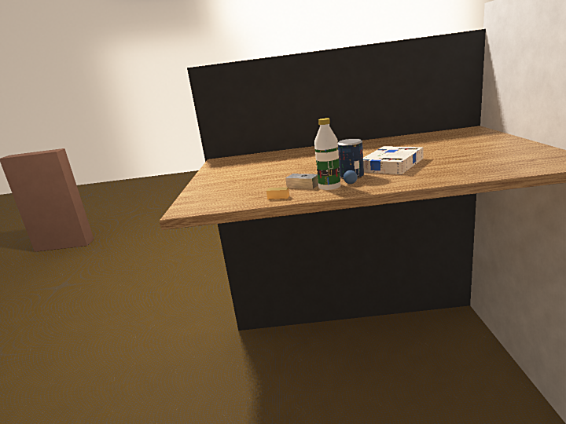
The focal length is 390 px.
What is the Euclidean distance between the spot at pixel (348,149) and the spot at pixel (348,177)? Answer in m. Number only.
0.090
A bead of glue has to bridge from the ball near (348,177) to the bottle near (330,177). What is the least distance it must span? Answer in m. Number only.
0.010
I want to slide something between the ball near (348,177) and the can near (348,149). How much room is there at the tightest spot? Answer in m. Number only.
0.019
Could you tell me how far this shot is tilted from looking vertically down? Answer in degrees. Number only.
70
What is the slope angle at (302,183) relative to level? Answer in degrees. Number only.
90
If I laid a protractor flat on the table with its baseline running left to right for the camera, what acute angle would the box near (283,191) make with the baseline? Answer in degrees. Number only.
14
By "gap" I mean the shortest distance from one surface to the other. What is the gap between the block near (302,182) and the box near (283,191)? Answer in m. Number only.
0.068
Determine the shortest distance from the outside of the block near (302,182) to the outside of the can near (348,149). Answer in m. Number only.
0.075
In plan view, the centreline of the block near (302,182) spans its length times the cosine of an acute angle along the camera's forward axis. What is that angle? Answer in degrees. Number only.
58
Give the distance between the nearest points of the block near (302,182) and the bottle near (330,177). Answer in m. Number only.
0.007
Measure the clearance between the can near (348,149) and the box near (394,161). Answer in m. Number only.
0.013
